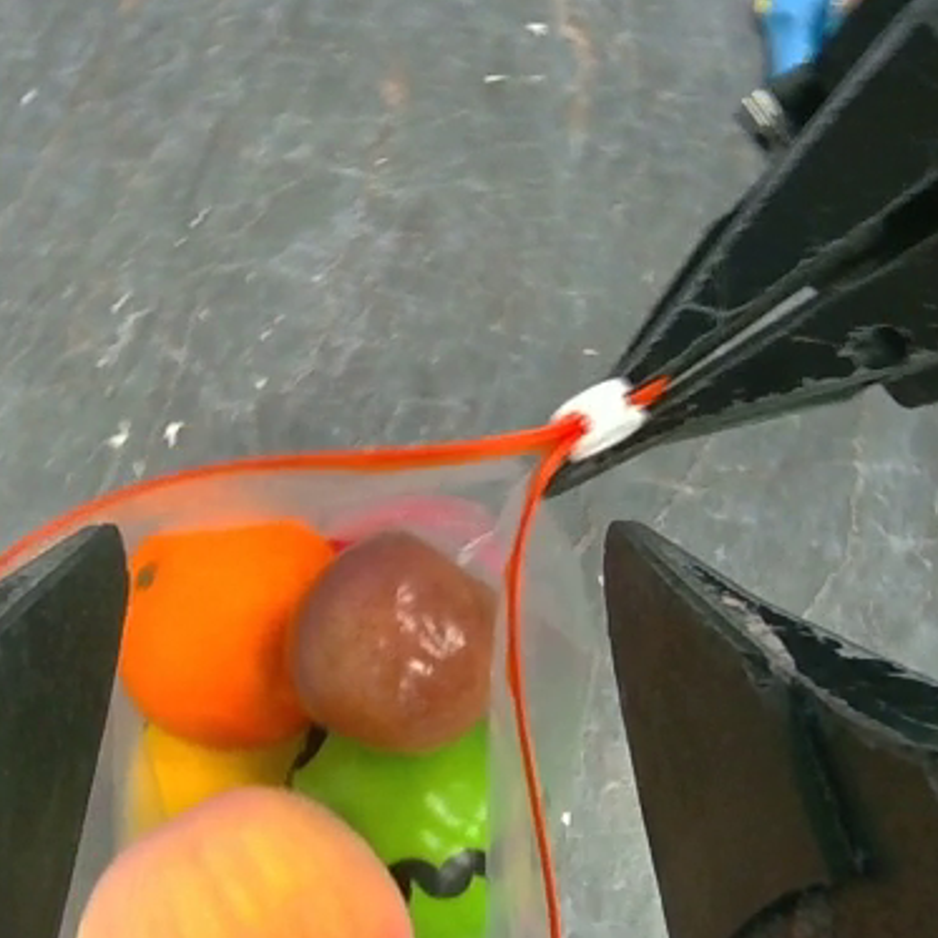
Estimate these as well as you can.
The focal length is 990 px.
1. Give me the fingertip distance to the brown ball. Answer in cm. Round it. Use a full sentence.
The Euclidean distance from the gripper fingertips to the brown ball is 11 centimeters.
